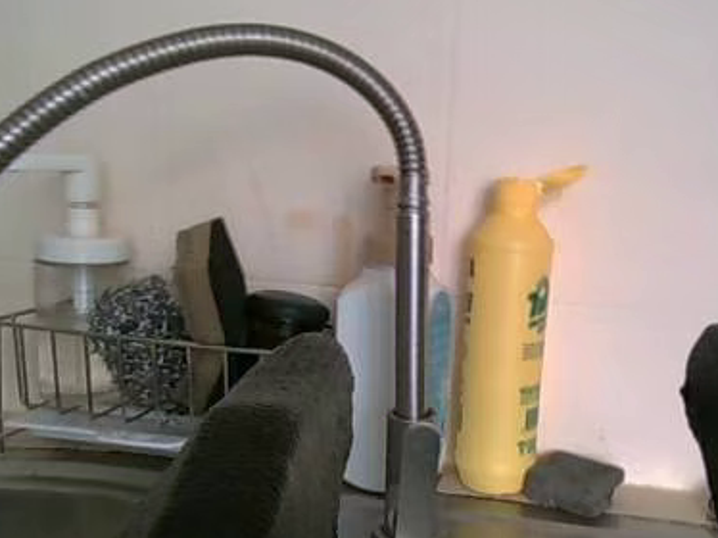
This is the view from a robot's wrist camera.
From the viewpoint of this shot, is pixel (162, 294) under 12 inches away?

no

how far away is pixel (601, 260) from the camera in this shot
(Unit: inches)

18.3 inches

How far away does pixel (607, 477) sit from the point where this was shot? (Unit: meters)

0.449 meters

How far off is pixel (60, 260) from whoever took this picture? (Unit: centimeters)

50.2 centimeters

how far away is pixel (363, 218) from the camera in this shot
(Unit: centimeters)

50.5 centimeters

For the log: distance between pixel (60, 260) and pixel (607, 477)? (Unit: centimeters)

35.8 centimeters

